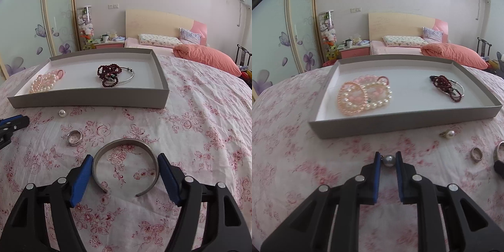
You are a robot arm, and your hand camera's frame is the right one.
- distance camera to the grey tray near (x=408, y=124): 142 mm
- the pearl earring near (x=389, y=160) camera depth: 121 mm
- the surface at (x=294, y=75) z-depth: 1036 mm
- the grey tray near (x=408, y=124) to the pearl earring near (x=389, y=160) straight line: 51 mm
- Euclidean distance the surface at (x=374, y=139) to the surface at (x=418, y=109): 83 mm
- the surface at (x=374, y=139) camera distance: 149 mm
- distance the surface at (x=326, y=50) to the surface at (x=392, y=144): 2177 mm
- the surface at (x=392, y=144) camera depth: 142 mm
